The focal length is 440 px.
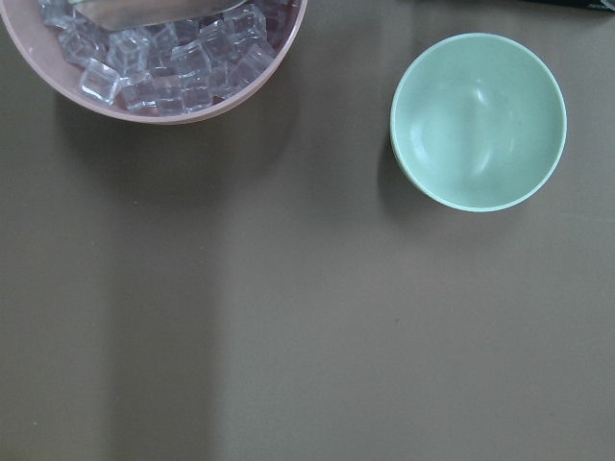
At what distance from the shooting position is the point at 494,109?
0.38 metres

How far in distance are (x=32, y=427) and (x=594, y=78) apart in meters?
0.57

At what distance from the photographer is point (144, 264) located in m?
0.37

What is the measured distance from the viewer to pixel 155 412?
1.222 feet

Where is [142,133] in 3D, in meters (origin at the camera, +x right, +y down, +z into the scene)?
(-0.139, -0.080, 0.373)

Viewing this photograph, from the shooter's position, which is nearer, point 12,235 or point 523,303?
point 12,235

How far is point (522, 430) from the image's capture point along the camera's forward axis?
392 mm

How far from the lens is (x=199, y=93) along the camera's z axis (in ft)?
1.06

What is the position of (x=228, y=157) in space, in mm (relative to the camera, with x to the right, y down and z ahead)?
(-68, -61, 377)

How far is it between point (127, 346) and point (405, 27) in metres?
0.36

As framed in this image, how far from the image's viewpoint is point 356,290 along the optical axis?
384mm

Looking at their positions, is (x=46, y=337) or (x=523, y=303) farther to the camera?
(x=523, y=303)

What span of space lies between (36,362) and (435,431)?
343 mm

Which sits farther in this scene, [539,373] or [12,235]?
[539,373]

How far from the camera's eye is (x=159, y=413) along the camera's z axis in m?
0.37

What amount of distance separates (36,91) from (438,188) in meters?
0.34

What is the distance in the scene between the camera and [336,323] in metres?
0.38

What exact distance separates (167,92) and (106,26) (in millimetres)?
59

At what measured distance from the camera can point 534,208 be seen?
1.293ft

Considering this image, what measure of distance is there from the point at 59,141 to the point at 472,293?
0.37 m

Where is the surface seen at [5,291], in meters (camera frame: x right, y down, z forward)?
(-0.250, 0.052, 0.365)
